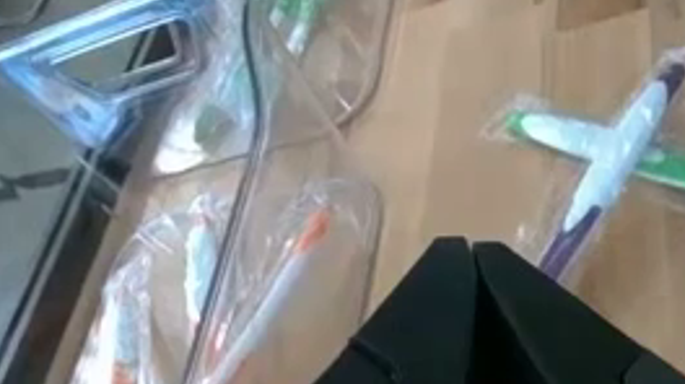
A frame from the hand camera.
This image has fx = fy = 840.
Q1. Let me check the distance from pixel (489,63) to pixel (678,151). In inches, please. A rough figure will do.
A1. 4 in

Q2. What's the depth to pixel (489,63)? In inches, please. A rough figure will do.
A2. 14 in

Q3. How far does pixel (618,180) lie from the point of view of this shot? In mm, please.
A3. 267 mm

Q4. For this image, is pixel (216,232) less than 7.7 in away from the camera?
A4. no

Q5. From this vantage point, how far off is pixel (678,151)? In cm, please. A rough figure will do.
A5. 27 cm

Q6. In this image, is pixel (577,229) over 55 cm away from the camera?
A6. no

